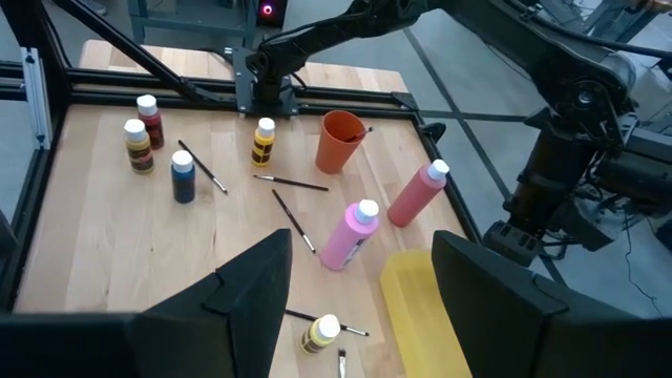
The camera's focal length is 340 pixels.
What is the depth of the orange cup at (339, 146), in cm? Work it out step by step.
Real span ≈ 11.9 cm
Edges: (336, 172), (345, 111)
Apparent span = √((345 − 336)² + (172 − 111)²) = 62 px
Distance from the camera = focal length × real span / apparent span = 340 × 11.9 / 62 = 65.3 cm
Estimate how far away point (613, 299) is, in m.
1.84
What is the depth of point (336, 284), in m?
0.55
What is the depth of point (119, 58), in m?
0.70
